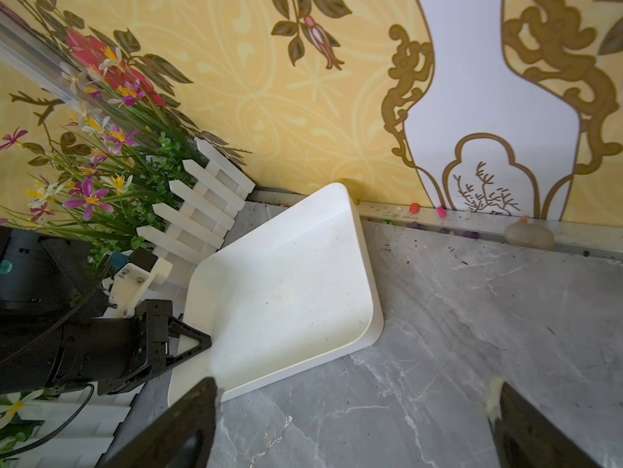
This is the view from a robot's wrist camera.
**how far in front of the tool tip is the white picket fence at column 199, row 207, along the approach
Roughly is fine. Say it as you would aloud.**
fourteen inches

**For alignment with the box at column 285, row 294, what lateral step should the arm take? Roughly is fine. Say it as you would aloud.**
left by three inches

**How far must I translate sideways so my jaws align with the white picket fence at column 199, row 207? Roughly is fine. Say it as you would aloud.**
left by nine inches

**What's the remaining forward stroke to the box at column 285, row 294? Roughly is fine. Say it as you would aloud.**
nine inches

